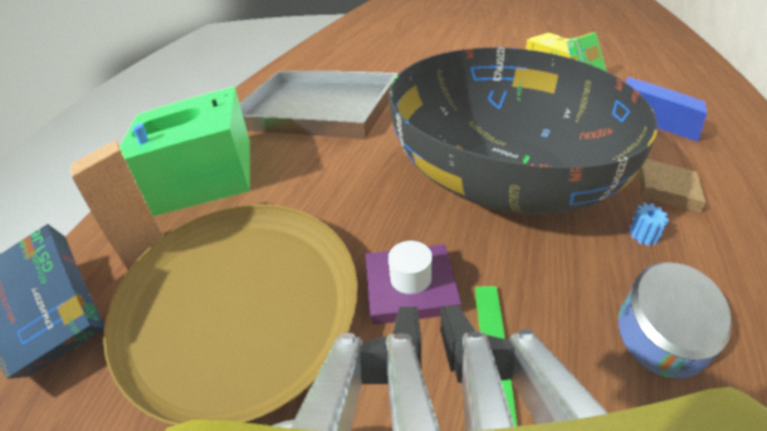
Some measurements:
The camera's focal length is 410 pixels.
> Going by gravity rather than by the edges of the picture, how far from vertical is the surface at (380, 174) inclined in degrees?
90
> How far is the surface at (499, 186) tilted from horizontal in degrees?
81
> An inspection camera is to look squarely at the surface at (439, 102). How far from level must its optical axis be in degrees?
36
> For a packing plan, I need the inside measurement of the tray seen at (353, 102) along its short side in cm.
14.4
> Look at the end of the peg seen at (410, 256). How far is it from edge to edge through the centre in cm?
2.9
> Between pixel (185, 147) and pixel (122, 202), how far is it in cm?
8.5
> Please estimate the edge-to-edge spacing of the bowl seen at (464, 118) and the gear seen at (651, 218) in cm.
2.6
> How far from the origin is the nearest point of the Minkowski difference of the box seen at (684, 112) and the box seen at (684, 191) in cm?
11.3
